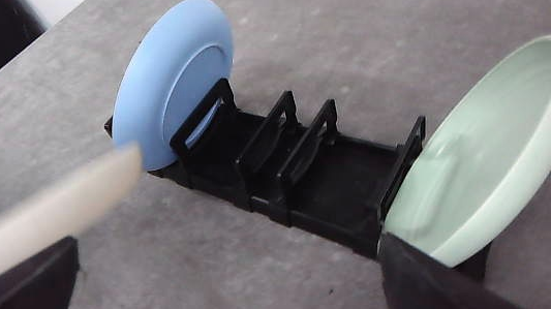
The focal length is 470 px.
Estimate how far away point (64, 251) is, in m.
0.11
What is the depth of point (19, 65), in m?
0.89
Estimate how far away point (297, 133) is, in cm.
52.1
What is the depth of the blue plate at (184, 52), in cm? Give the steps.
Real size ≈ 16.1 cm
Edges: (132, 141), (218, 7)
Size in pixels = sqrt((218 - 132)^2 + (141 - 7)^2) = 159 px
Distance = focal length * real size / size in pixels = 470 * 16.1 / 159 = 47.6 cm
